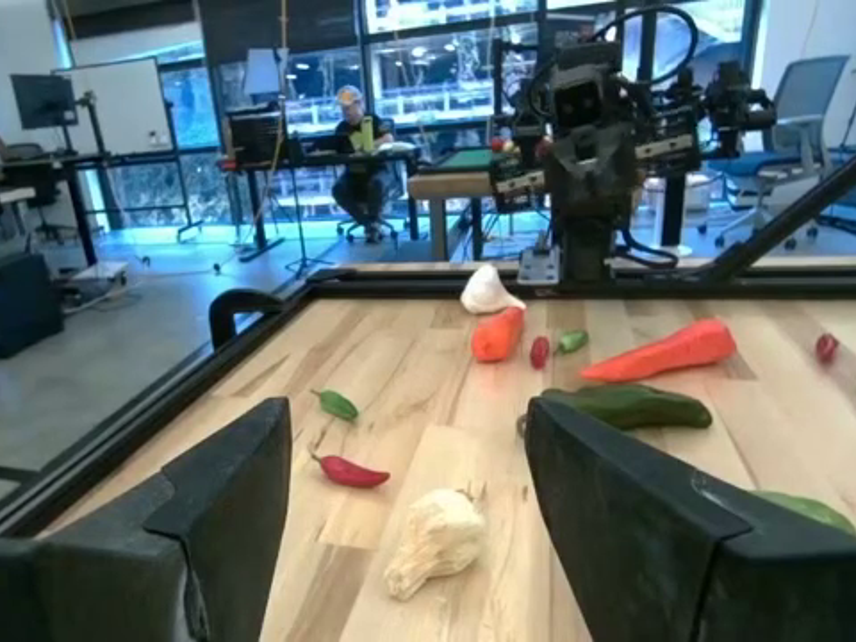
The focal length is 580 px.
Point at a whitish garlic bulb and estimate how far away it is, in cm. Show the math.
Location: (443, 535)
Opposite edges: (385, 571), (476, 511)
Apparent span = √((476 - 385)² + (571 - 511)²) = 109 px
Actual span ≈ 5.9 cm
Depth = focal length · actual span / apparent span = 580 · 5.9 / 109 = 31.4 cm
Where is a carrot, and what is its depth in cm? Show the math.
Location: (699, 345)
Opposite edges: (593, 379), (730, 333)
Apparent span = √((730 - 593)² + (379 - 333)²) = 145 px
Actual span ≈ 12.9 cm
Depth = focal length · actual span / apparent span = 580 · 12.9 / 145 = 51.6 cm
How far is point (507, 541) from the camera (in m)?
0.338
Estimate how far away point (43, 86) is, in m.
3.482
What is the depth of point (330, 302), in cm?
79.2
